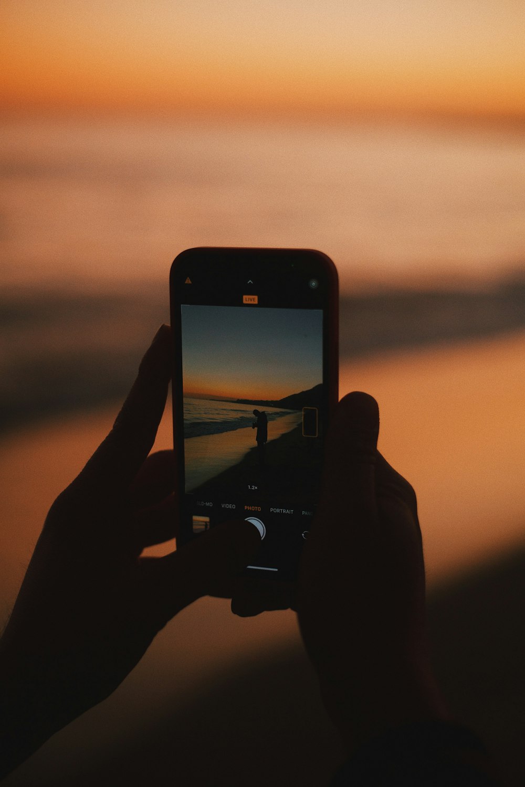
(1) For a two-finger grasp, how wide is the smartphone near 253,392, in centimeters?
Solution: 7.2 cm or so.
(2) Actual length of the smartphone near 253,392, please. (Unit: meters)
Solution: Around 0.145 m long.
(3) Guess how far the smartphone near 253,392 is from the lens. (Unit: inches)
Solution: I'd estimate 15.4 in.
